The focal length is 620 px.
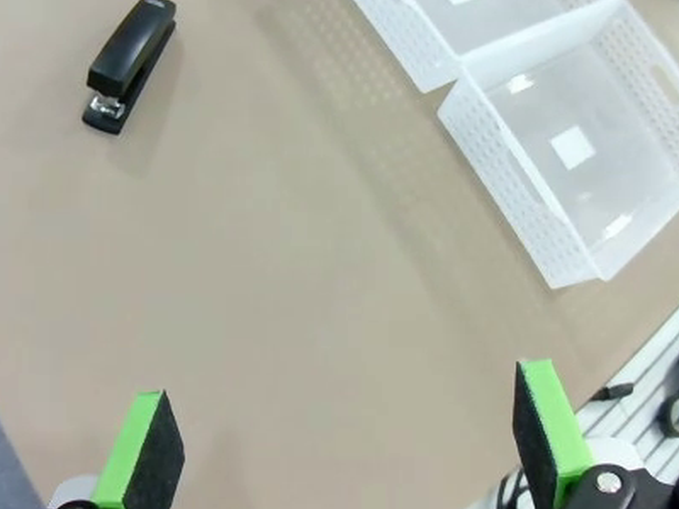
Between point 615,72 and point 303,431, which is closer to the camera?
point 303,431

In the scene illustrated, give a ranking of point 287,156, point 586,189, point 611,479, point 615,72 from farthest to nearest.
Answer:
point 615,72 > point 586,189 > point 287,156 > point 611,479

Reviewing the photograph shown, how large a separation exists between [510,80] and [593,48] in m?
0.157

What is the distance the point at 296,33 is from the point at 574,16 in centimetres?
28.2

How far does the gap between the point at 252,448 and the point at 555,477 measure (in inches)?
13.61

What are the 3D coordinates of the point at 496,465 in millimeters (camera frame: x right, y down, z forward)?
(129, 171, 472)

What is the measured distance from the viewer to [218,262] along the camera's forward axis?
1.469 ft

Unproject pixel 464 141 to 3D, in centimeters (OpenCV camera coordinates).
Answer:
(11.3, -10.0, 53.9)

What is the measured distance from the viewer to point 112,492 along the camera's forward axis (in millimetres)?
101

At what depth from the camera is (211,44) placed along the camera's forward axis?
1.643 feet

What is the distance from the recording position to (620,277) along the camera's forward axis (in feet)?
1.882

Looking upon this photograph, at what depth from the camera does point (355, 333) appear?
1.530ft

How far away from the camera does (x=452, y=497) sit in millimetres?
452

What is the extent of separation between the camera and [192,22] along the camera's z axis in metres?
0.502

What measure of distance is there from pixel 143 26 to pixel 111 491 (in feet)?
1.338

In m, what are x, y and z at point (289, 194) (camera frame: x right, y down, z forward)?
(-0.039, -0.047, 0.483)

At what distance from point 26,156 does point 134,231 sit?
105mm

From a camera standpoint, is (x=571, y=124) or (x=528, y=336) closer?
(x=528, y=336)

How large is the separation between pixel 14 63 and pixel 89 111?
8.6cm

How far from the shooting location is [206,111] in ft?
1.576

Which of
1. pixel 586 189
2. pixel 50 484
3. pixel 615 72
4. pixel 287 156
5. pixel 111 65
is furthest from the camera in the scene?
pixel 615 72

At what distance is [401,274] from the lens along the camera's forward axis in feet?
1.621

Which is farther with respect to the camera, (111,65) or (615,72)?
(615,72)
